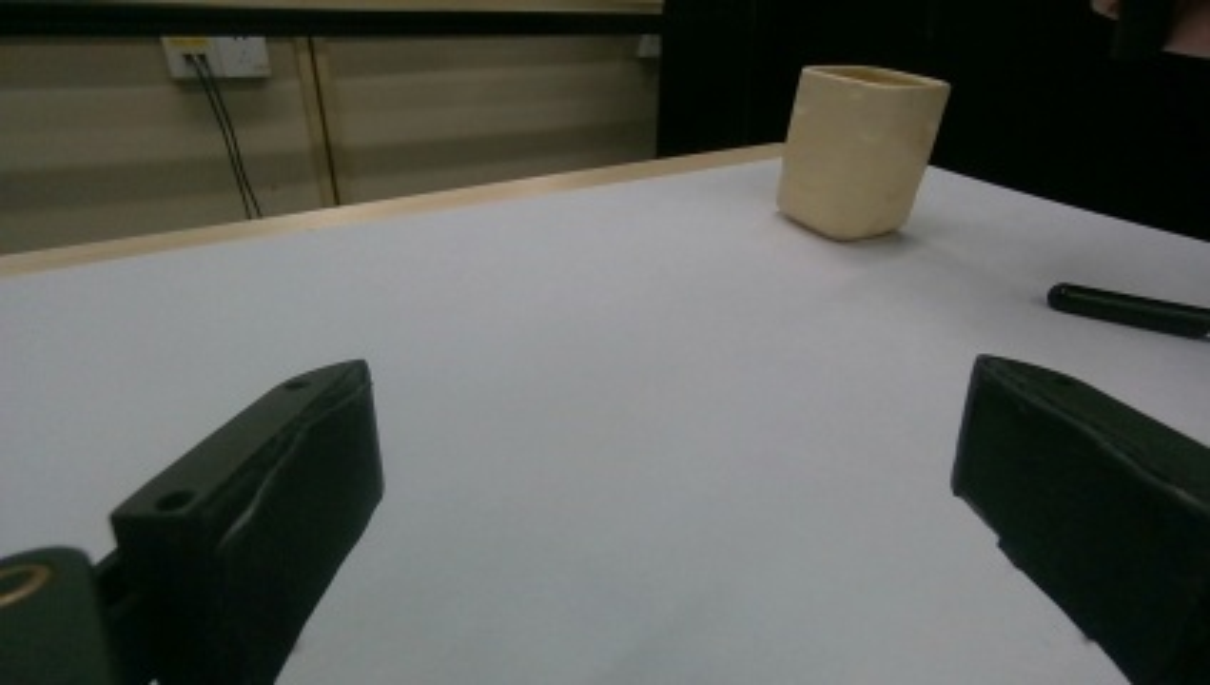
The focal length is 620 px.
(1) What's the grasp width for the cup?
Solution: Somewhere near 98 millimeters.
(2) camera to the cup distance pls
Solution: About 411 millimeters.
